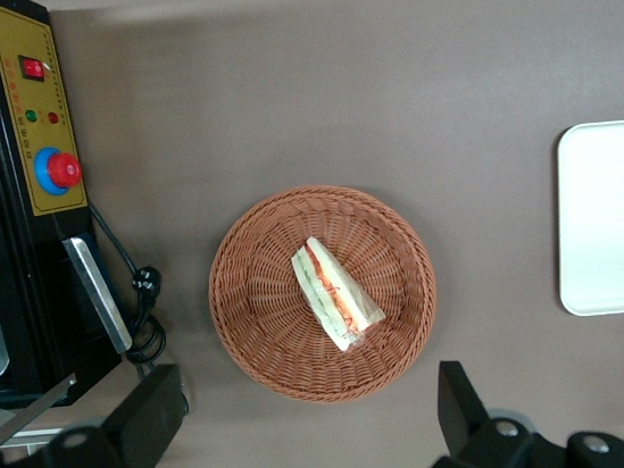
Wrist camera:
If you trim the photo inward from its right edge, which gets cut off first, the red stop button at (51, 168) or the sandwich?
The sandwich.
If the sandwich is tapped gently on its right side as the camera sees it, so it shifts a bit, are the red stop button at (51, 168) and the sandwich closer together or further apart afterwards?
Closer together.
